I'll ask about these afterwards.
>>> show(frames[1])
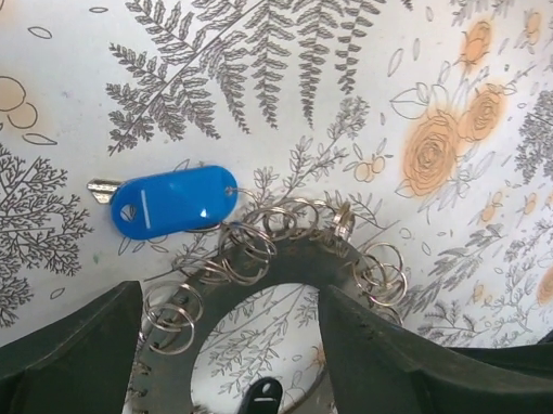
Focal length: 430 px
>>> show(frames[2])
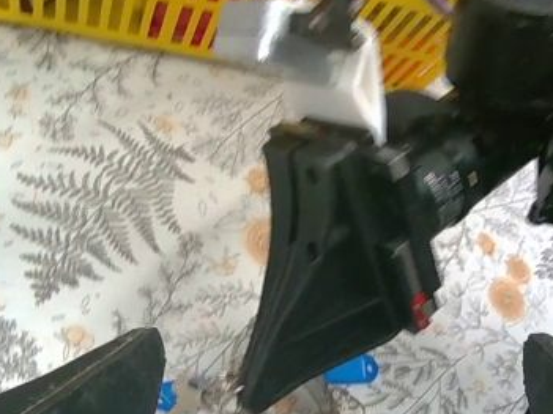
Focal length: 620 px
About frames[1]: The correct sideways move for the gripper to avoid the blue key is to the right.
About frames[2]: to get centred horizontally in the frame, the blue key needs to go left.
